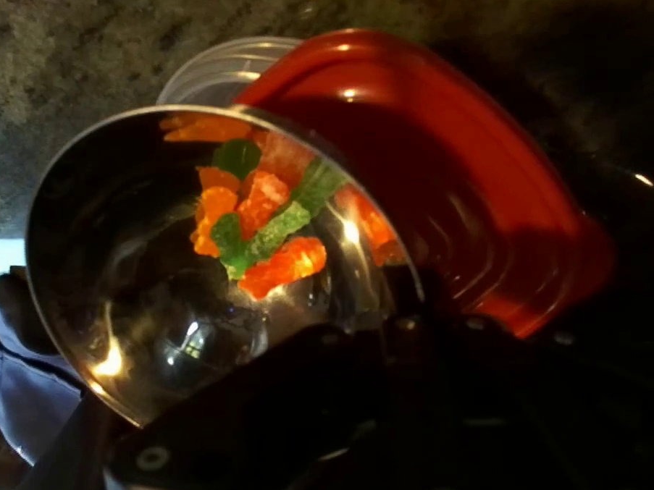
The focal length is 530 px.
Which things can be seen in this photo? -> shiny metal bowl, sugary gummy candies, red plastic lid, clear plastic container, stone-look counter, black gripper
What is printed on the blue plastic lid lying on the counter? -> The plastic lid is red, not blue, and no print can be seen on it.
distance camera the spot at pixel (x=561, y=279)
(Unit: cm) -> 20.7 centimetres.
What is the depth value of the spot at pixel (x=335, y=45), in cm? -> 17.7 centimetres.
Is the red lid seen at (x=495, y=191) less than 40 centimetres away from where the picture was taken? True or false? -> True.
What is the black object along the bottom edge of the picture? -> part of the gripper
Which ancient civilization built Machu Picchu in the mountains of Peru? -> The Inca built Machu Picchu in the 15th century.
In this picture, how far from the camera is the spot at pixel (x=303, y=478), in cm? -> 11.2 centimetres.
